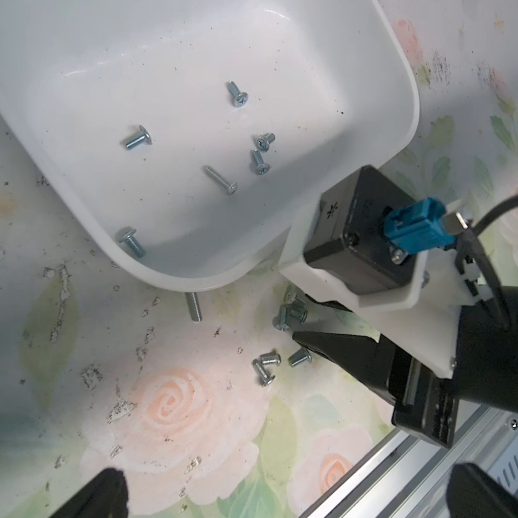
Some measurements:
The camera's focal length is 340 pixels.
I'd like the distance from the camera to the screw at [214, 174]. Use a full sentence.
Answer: The screw at [214, 174] appears at a camera distance of 234 mm.
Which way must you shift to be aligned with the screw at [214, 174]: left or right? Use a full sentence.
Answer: The screw at [214, 174] is positioned to the gripper's left.
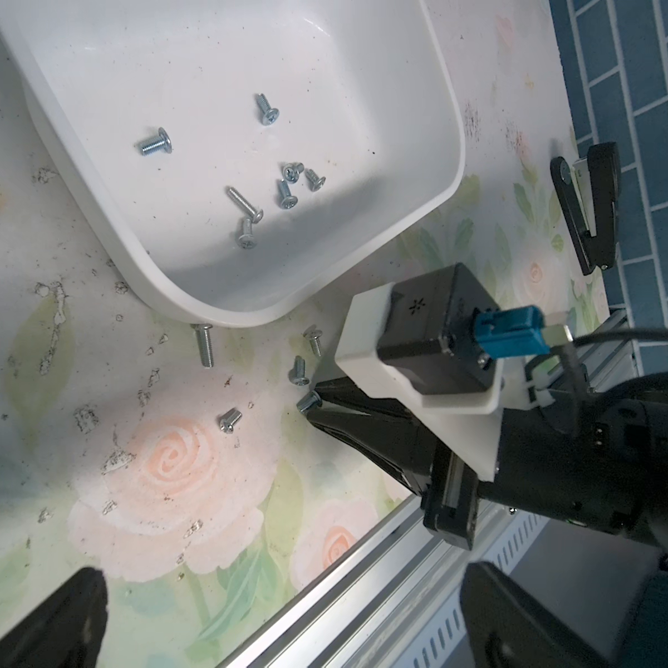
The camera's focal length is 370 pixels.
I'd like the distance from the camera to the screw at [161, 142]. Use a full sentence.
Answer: The screw at [161, 142] appears at a camera distance of 201 mm.
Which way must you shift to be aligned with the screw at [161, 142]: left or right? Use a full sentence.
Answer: The screw at [161, 142] is positioned to the gripper's left.
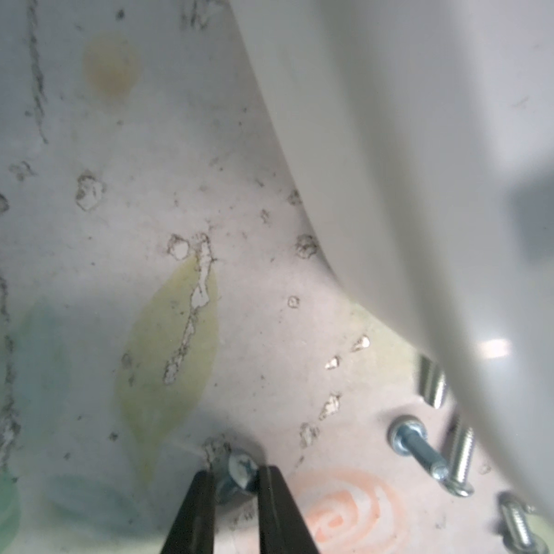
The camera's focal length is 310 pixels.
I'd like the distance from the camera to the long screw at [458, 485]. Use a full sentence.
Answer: The long screw at [458, 485] appears at a camera distance of 104 mm.
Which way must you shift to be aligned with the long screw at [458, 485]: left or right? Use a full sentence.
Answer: The long screw at [458, 485] is positioned to the gripper's right.
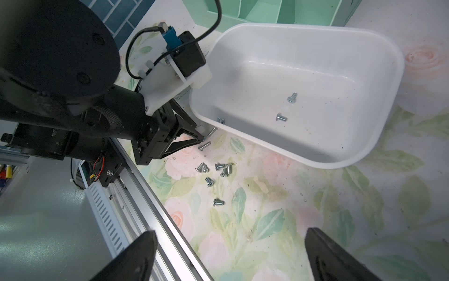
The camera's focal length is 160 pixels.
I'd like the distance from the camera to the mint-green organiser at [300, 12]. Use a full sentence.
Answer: The mint-green organiser at [300, 12] appears at a camera distance of 274 mm.
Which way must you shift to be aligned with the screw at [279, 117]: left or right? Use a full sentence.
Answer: The screw at [279, 117] is positioned to the gripper's right.
